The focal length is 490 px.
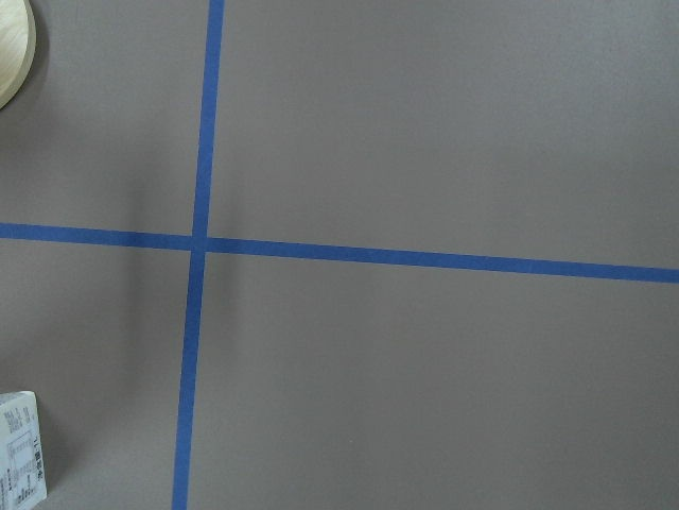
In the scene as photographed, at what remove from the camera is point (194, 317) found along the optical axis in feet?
1.095

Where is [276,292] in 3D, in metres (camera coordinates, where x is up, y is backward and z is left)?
(-0.024, -0.338, 0.044)

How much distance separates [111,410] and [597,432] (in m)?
0.337

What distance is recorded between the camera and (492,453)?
345 mm

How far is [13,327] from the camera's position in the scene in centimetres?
32.6

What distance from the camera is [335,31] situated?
0.345 m

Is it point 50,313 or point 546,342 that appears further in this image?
point 546,342

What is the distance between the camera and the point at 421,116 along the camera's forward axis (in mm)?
348

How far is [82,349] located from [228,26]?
0.240 meters

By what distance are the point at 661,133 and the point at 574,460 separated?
0.245m

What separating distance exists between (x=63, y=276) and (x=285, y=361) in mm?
159

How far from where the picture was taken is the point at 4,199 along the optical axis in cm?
32.7

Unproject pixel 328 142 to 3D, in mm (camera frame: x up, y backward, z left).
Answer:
(80, -343, 8)

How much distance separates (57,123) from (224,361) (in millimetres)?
195

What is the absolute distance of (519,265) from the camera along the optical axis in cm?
35.0

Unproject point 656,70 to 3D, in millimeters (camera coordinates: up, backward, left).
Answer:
(137, -360, -232)

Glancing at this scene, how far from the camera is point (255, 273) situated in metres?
0.337

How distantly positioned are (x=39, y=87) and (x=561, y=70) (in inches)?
14.30

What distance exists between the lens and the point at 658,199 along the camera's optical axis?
0.358 meters
